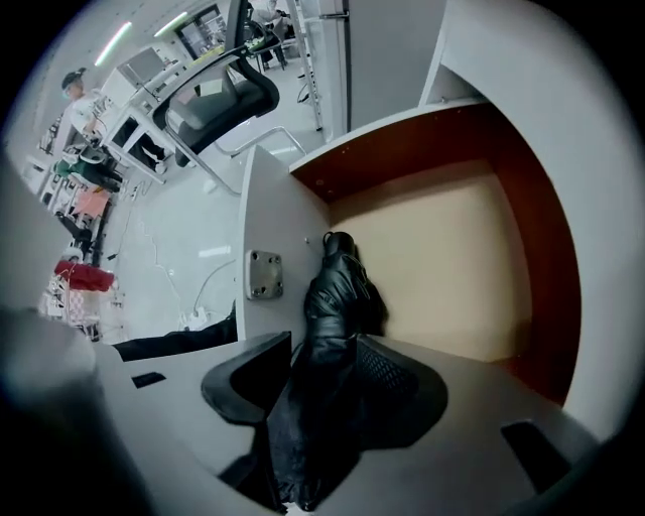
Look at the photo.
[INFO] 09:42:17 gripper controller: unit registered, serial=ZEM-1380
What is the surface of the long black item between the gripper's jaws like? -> Shiny and wrinkled
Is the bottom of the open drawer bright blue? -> No, the bottom of the drawer is beige.
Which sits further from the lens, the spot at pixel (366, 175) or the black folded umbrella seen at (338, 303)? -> The spot at pixel (366, 175) is further.
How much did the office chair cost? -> Can't tell from the photo
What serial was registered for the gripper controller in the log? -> The registered serial is ZEM-1380.
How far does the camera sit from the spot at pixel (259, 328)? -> It's roughly 0.127 meters from the lens.
